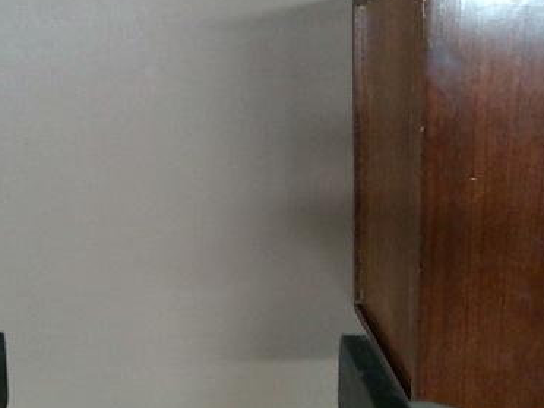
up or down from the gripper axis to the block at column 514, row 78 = up
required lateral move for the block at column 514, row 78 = right
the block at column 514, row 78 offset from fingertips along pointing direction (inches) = 9.2
